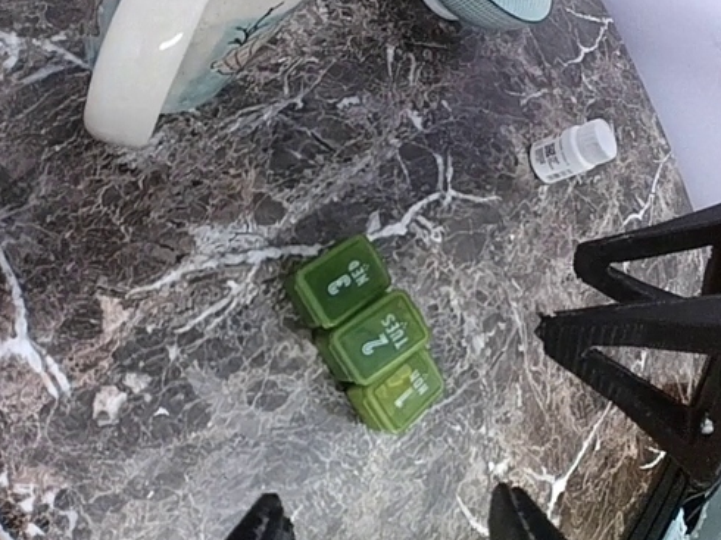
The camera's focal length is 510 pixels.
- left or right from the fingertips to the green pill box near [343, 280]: left
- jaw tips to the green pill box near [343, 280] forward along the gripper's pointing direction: 13cm
